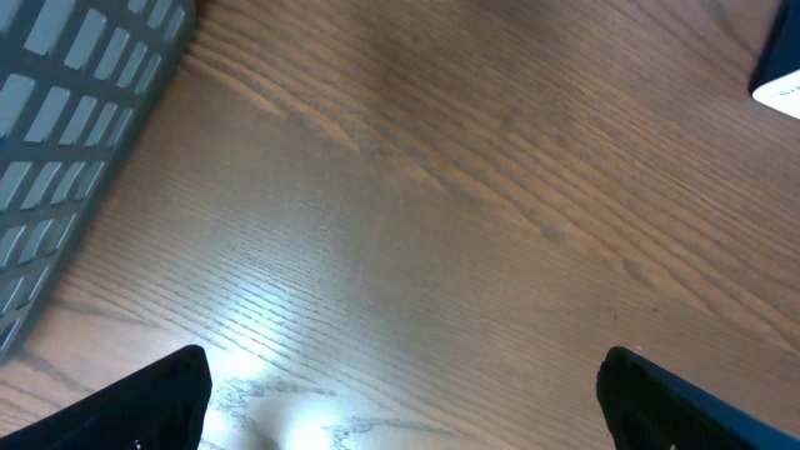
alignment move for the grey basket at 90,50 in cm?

Left by 14.1 centimetres, then up by 6.3 centimetres

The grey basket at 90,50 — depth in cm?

Around 18.1 centimetres

